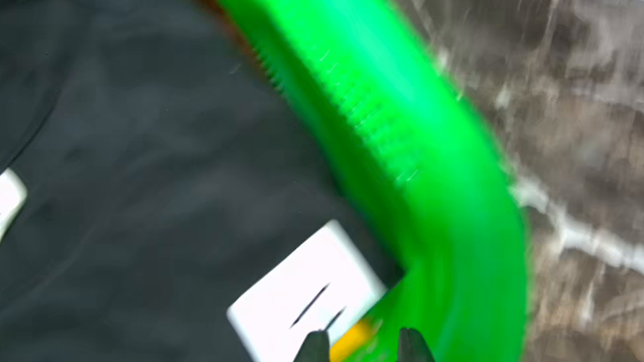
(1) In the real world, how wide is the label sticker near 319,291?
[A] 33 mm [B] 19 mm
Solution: A
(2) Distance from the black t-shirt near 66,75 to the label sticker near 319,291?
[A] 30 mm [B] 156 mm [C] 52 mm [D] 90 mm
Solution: B
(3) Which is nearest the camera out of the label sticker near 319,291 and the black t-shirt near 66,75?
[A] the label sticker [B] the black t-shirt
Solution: A
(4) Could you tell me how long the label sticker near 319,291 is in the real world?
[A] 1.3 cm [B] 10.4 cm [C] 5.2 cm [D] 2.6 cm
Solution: C
